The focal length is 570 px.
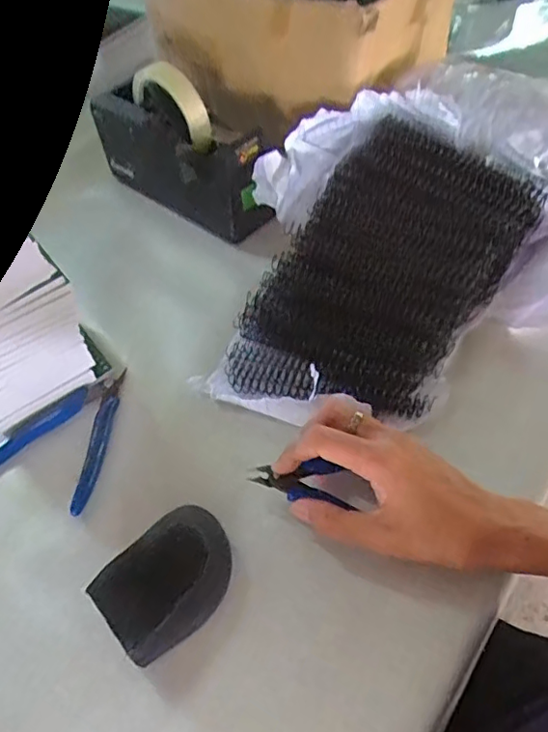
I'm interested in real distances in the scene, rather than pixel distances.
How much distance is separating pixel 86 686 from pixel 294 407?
219 millimetres

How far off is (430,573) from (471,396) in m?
0.139

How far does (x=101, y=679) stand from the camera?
33.0 cm

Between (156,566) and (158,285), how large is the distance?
0.851 feet

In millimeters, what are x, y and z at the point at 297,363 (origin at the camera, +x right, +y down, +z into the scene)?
(18, -2, 445)

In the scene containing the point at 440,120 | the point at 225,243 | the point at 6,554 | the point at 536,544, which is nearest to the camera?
the point at 536,544

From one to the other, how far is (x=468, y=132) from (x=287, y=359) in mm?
249

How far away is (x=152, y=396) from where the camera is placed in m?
0.455

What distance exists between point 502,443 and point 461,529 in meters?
0.103

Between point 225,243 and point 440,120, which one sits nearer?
point 440,120

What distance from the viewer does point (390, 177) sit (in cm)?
47.0

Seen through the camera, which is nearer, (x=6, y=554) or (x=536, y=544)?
(x=536, y=544)

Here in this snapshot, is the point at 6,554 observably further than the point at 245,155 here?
No

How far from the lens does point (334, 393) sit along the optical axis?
16.55 inches

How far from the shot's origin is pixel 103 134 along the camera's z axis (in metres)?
0.581

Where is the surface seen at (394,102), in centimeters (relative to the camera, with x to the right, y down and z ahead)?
(10.5, -23.0, 50.0)

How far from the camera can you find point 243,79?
580mm

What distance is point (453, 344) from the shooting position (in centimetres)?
44.0

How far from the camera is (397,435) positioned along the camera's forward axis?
0.352 metres

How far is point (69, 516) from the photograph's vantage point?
39.4 cm

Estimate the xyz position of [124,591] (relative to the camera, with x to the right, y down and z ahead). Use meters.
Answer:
(-0.089, 0.134, 0.341)

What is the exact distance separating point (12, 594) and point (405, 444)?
26.3 centimetres

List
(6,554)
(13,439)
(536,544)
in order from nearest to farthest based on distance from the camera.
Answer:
(536,544), (6,554), (13,439)
